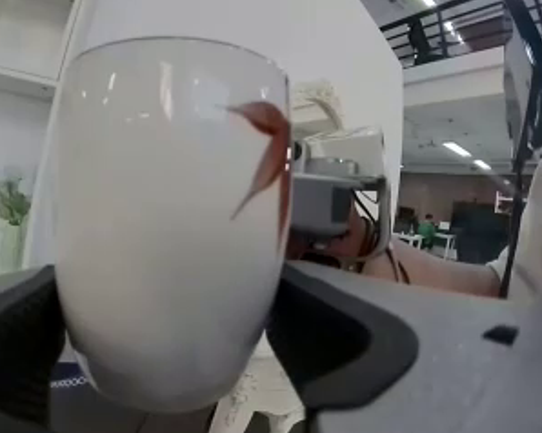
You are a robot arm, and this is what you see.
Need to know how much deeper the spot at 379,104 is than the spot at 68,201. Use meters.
1.548 metres
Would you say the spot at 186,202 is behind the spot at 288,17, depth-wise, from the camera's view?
no
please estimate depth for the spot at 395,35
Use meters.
3.861 metres
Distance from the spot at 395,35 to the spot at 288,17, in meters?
3.875 metres
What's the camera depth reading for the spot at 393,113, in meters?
1.735 metres
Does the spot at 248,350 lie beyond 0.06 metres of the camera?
yes
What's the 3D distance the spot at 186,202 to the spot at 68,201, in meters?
0.030 metres
